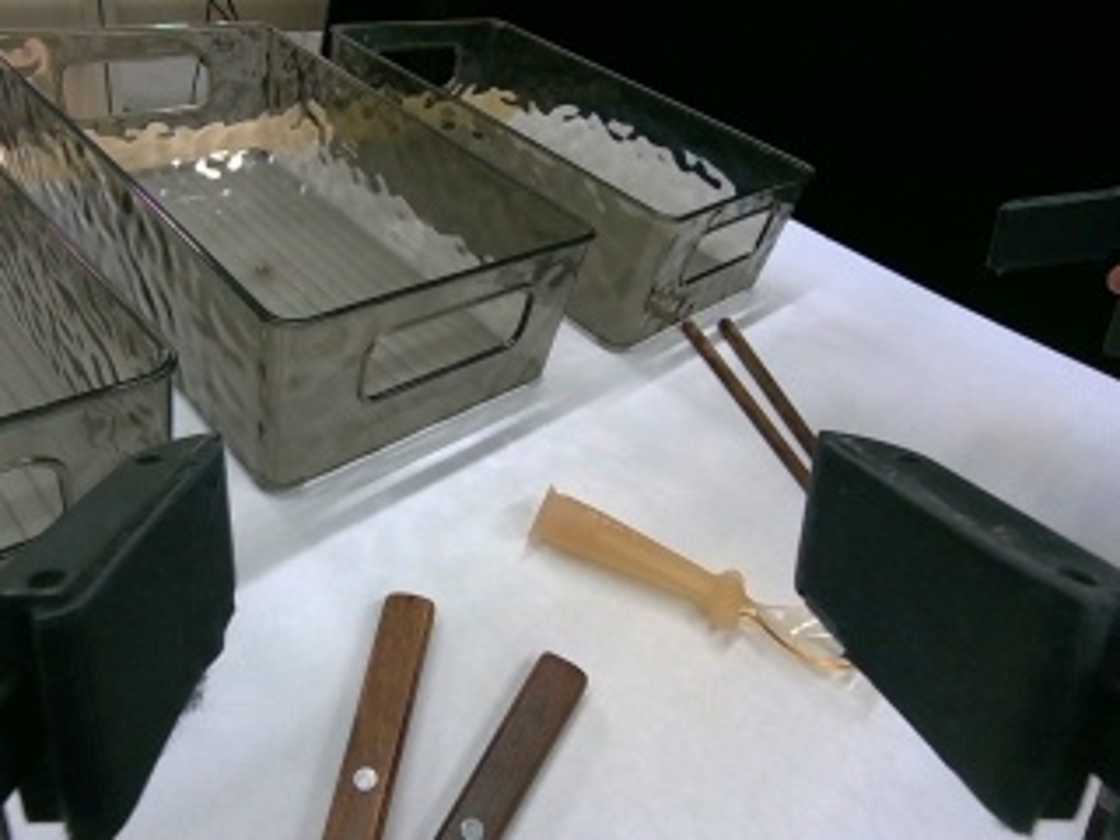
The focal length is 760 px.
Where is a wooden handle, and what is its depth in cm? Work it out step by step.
Location: (516, 750)
Edge pixels: (490, 742), (538, 770)
Apparent span = √((538 - 490)² + (770 - 742)²) = 56 px
True span ≈ 1.5 cm
Depth = focal length × true span / apparent span = 760 × 1.5 / 56 = 20.4 cm
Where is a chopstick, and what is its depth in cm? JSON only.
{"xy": [761, 372], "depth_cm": 39.8}
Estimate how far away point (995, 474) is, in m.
0.37
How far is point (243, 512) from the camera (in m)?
0.27
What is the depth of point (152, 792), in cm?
19.2
